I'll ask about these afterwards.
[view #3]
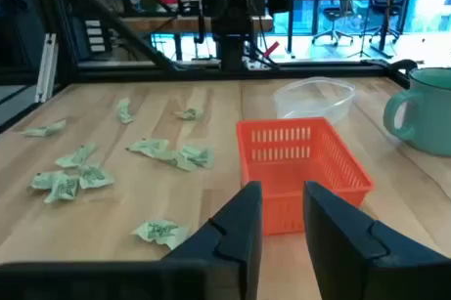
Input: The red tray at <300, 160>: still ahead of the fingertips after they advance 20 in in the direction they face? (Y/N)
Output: N
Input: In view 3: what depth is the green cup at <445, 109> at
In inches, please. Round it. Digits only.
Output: 16
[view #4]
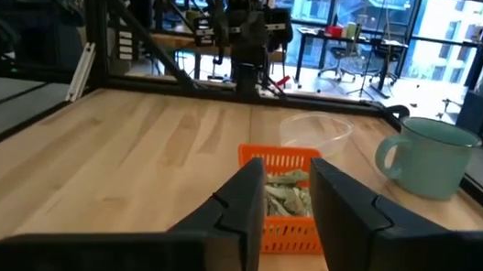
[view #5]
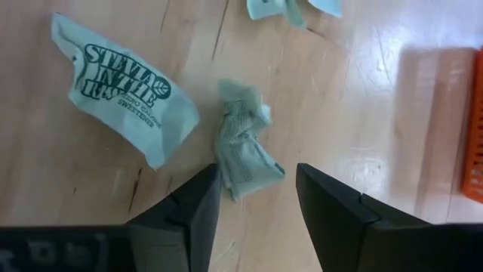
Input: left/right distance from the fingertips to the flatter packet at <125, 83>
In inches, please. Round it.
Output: left: 2
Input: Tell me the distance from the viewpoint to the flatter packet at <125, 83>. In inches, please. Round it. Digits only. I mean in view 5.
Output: 3
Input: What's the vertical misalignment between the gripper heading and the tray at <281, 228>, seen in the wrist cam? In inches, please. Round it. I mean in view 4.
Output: down: 6
